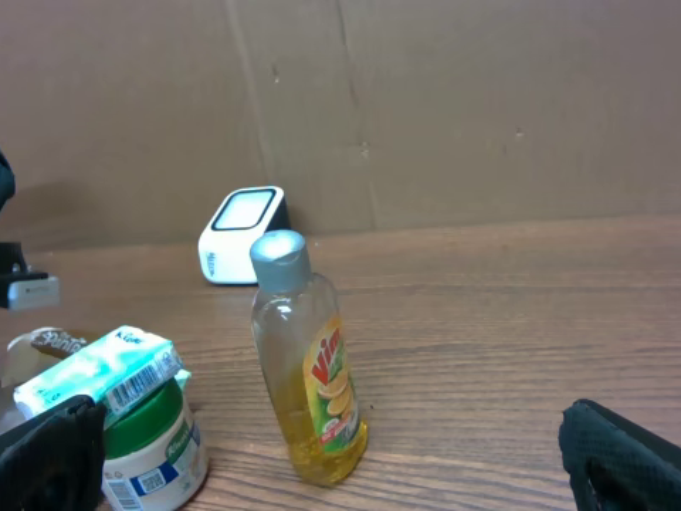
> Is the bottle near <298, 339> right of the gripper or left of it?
Left, that's it.
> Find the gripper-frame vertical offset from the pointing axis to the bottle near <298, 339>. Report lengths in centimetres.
The TCP, moving up or down in gripper coordinates to center on the bottle near <298, 339>, needs to go 7.8 cm down.
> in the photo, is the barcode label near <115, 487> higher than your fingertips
No.
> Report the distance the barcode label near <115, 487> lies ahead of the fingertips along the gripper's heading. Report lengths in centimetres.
That'd be 11.9 cm.
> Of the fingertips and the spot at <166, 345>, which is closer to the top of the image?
The spot at <166, 345> is nearer the top of the image than the fingertips.
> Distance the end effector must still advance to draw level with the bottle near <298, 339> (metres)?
Close to 0.139 m.
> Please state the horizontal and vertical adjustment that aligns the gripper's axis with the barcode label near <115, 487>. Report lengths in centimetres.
You'd move 13.8 cm to the left and 17.2 cm down.
